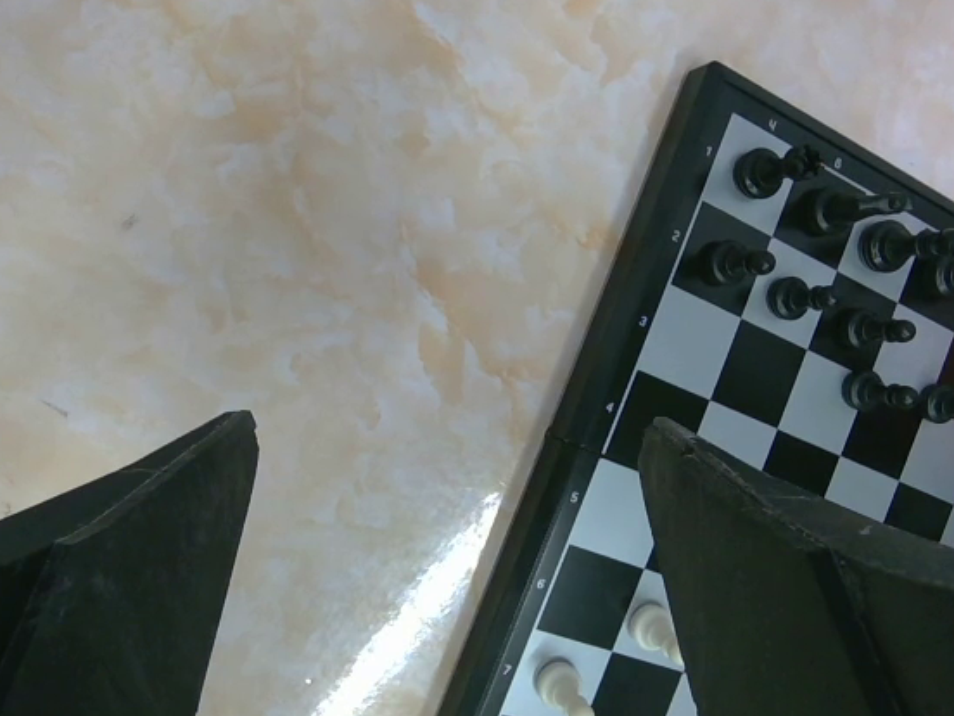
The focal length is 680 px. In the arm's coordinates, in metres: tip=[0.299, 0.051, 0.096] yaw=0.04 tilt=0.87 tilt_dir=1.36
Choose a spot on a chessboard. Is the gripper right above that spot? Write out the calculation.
Chessboard: at (788, 312)
Where the gripper would land: (377, 398)
Error right in the picture ≈ 0.145 m
Error up in the picture ≈ 0.029 m
Picture right, in the arm's axes = (cos(yaw), sin(yaw)) = (cos(0.04), sin(0.04)) = (0.999, 0.040)
Picture up, in the arm's axes = (-sin(yaw), cos(yaw)) = (-0.040, 0.999)
Move = error right × picture right + error up × picture up = 0.145 × (0.999, 0.040) + 0.029 × (-0.040, 0.999) = (0.144, 0.035) m
Goal = tip + move = (0.299, 0.051) + (0.144, 0.035) = (0.443, 0.086) m
Distance to move = √(0.144² + 0.035²) = 0.148 m
Lined up (within 0.02 m)? 0.148 ≥ 0.02, so no
